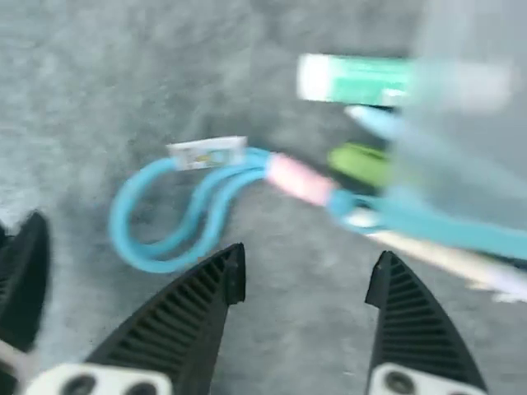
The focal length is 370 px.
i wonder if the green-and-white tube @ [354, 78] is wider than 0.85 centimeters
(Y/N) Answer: Y
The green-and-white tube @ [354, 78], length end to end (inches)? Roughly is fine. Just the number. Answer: 2
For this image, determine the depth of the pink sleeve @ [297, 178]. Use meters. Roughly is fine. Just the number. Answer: 0.18
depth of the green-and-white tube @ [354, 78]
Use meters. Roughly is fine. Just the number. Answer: 0.17
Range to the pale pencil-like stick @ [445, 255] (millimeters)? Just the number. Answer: 170
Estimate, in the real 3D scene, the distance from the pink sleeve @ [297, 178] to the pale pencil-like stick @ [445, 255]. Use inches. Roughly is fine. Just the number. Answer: 3
